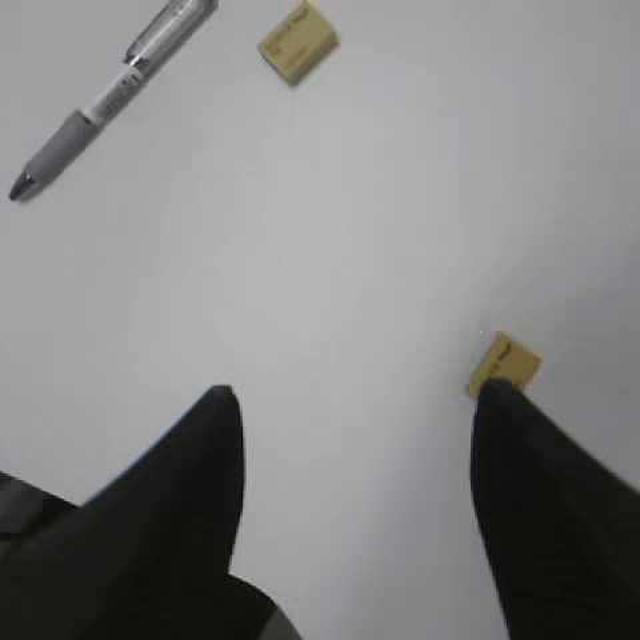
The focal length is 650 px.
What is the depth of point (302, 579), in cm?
31.5
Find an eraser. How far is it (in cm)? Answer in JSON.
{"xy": [510, 360], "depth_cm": 29.7}
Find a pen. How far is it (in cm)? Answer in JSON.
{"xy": [154, 50], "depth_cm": 31.2}
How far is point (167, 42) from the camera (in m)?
0.314
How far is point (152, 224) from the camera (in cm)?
31.9
